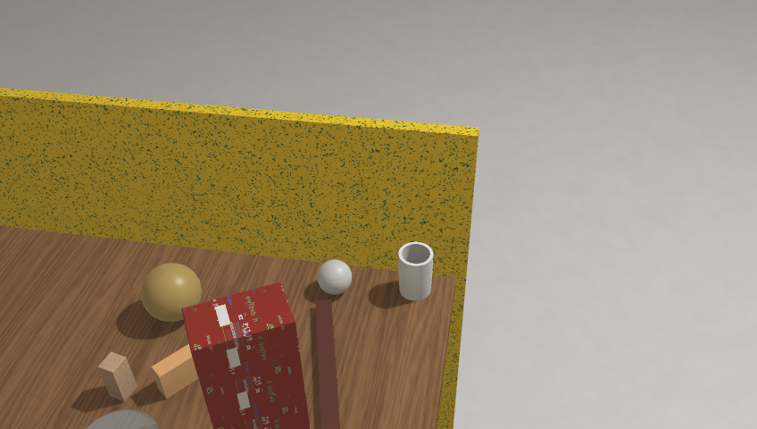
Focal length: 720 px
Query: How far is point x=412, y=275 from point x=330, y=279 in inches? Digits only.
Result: 3.9
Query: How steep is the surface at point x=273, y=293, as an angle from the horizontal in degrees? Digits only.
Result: 0
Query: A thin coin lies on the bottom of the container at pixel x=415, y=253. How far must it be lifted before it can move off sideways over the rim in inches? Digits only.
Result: 2.3
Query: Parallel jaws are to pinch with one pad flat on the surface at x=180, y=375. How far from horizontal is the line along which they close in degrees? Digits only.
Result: 0
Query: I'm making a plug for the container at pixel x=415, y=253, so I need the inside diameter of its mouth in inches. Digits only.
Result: 1.3
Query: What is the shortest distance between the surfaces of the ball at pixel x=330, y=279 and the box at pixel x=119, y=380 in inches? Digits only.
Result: 9.3
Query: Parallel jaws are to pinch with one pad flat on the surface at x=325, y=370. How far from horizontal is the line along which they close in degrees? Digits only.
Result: 90
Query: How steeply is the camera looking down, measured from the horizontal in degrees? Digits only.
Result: 40
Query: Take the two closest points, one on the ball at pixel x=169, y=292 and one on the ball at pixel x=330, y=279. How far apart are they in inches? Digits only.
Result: 5.5
